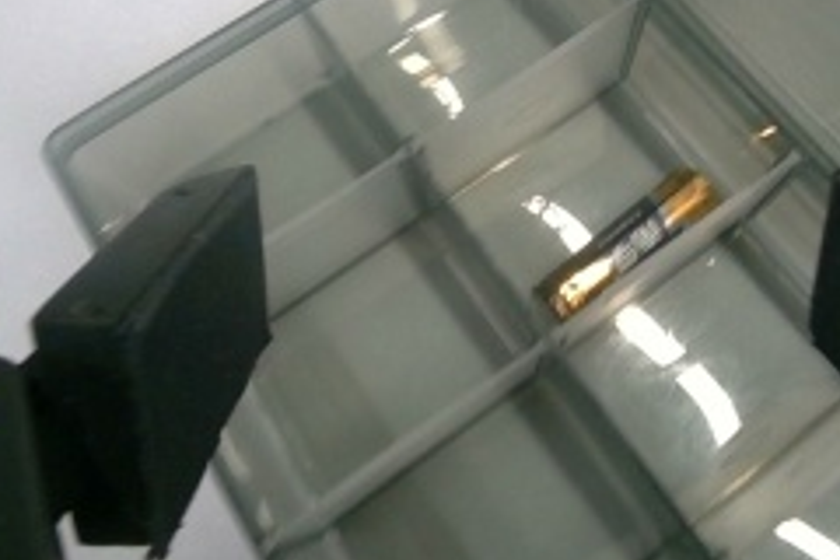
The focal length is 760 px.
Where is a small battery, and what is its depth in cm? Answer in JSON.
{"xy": [684, 197], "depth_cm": 18.9}
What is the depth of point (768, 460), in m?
0.17
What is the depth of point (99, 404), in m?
0.07
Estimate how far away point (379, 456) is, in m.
0.17
